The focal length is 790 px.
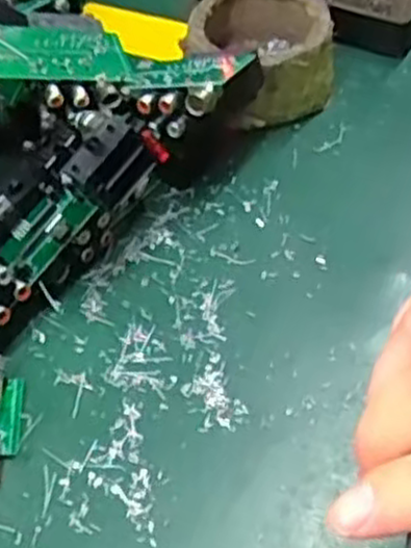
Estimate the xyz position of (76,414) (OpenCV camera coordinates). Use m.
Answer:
(-0.058, 0.063, 0.355)

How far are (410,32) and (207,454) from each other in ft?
0.964

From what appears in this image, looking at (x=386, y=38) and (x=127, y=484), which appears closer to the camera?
(x=127, y=484)

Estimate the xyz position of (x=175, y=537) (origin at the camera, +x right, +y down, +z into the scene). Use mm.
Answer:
(-12, 104, 318)

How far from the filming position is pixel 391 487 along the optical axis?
0.184m

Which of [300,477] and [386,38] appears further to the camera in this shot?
[386,38]

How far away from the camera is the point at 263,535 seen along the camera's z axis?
317 mm

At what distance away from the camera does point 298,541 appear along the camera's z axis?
31.4 cm

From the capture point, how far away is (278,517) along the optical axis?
1.052ft

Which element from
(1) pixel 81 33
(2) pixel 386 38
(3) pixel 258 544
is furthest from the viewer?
(2) pixel 386 38

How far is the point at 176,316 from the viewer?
0.384 m

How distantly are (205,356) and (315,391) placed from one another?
5.3 cm

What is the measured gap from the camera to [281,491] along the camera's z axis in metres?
0.327

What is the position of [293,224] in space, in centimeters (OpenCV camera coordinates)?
(4.6, -2.6, 41.1)

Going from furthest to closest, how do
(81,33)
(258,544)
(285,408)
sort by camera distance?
(81,33)
(285,408)
(258,544)

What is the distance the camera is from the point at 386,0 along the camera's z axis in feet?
1.654

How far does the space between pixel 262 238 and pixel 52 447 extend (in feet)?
0.489

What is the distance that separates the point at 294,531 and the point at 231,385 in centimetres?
7.0

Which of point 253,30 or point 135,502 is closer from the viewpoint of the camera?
point 135,502

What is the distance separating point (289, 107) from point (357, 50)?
0.268 ft

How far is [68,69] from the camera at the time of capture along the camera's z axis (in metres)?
0.397

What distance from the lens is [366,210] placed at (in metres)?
0.416

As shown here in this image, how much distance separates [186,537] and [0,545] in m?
0.075
